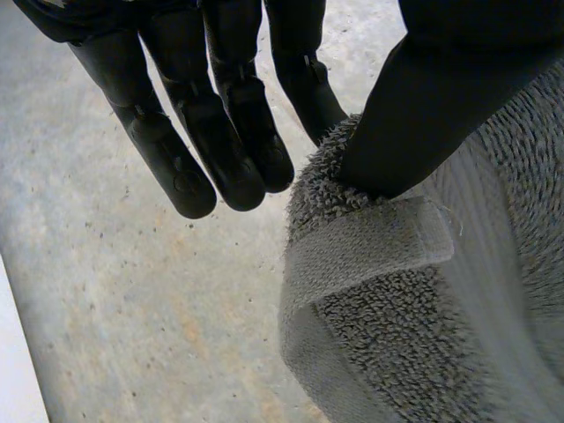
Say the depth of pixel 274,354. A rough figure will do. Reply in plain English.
The distance between the lens and pixel 274,354 is 49 cm.
